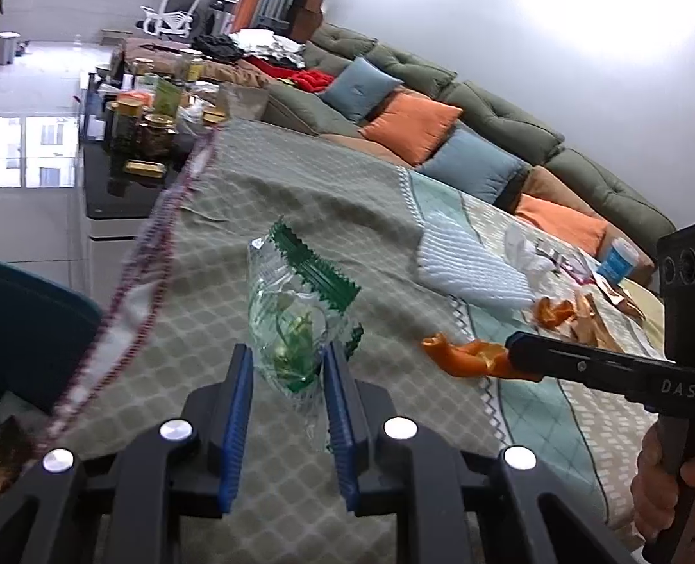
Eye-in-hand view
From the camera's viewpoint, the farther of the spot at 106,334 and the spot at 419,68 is the spot at 419,68.
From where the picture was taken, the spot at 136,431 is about 0.120 m away.
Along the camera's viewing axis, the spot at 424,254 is 0.308 m out.
